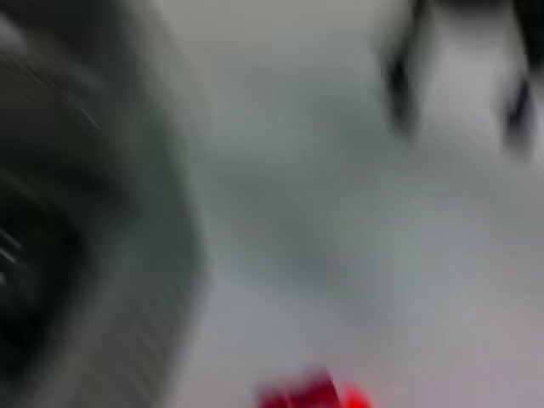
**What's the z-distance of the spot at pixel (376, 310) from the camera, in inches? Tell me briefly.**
The estimated depth of the spot at pixel (376, 310) from the camera is 14 in.

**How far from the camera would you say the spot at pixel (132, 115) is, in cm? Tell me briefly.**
The spot at pixel (132, 115) lies at roughly 21 cm from the camera.

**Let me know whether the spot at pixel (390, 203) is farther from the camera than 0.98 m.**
No.

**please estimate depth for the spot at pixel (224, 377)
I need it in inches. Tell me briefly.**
The range from the camera to the spot at pixel (224, 377) is 14 in.

